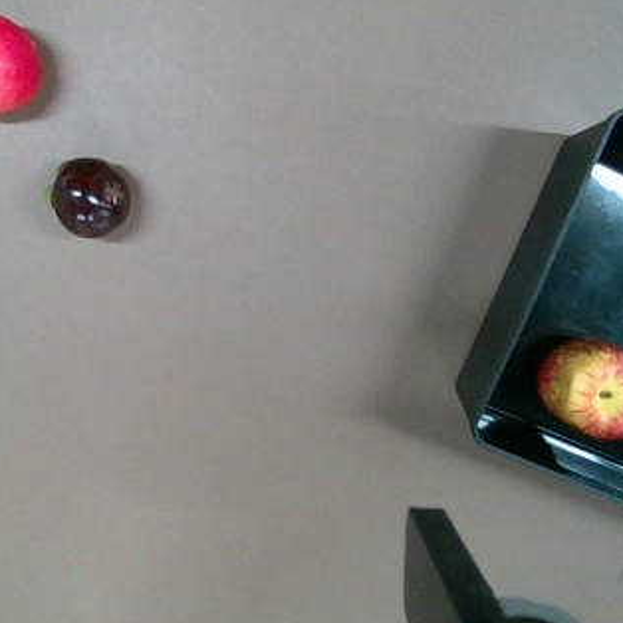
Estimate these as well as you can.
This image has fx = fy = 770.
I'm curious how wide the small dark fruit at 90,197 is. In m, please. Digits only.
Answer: 0.061
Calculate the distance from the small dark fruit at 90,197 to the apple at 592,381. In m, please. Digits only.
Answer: 0.382
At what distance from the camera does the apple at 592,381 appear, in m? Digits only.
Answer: 0.538
